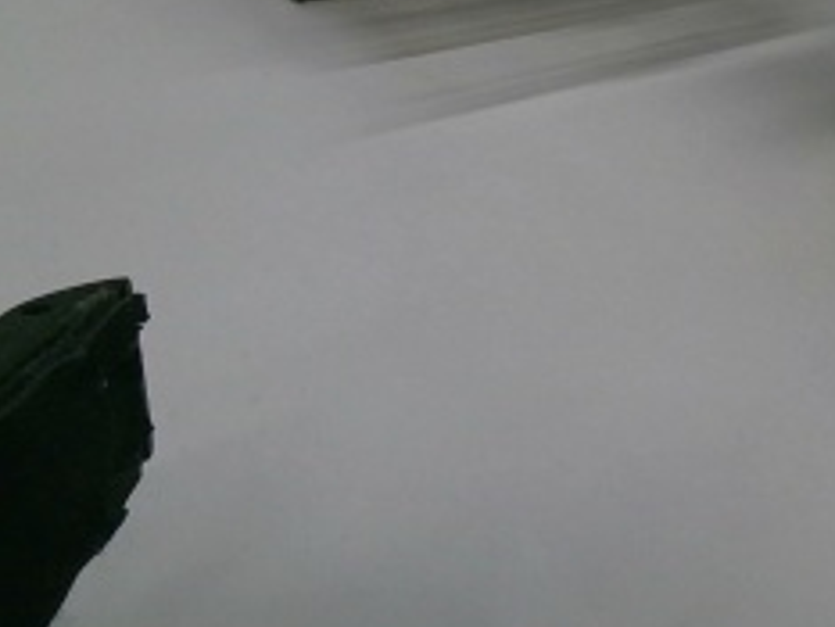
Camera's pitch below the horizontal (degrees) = 46
